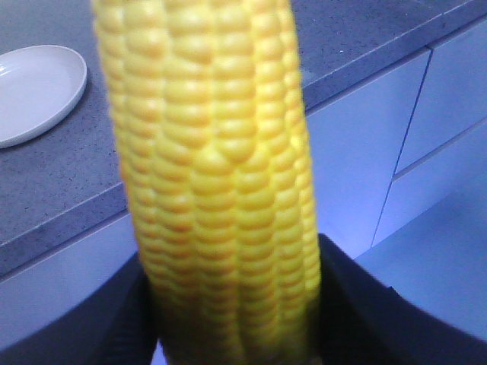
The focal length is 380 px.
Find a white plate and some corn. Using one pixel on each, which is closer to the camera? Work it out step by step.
White plate: pixel (42, 77), depth ≈ 53.4 cm
Corn: pixel (203, 77), depth ≈ 6.8 cm
Compare the depths: 6.8 < 53.4
Closer to the camera: corn
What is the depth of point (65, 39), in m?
0.61
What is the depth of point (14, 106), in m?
0.50
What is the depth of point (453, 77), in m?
0.66
